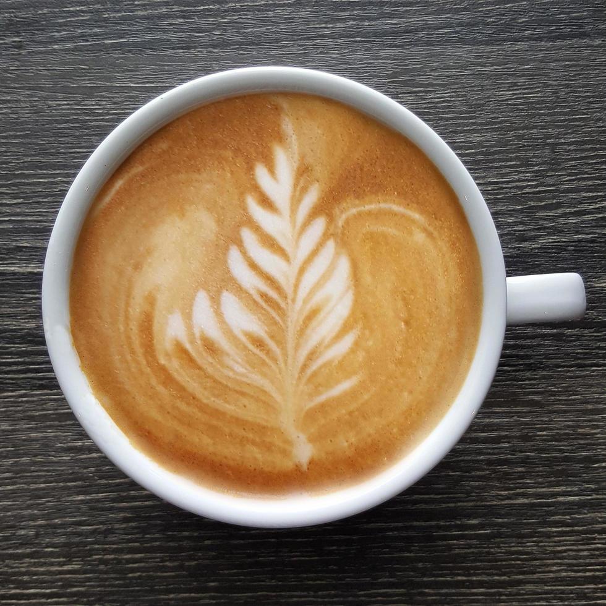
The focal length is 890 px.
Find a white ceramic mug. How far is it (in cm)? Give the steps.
Location: (472, 390)
Edges: (42, 282), (580, 316)
Span in the image = √((580 - 42)² + (316 - 282)²) = 539 px
True span ≈ 11.7 cm
Depth = focal length × true span / span in the image = 890 × 11.7 / 539 = 19.3 cm
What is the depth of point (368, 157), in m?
0.193
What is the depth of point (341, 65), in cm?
22.1
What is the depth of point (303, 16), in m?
0.221
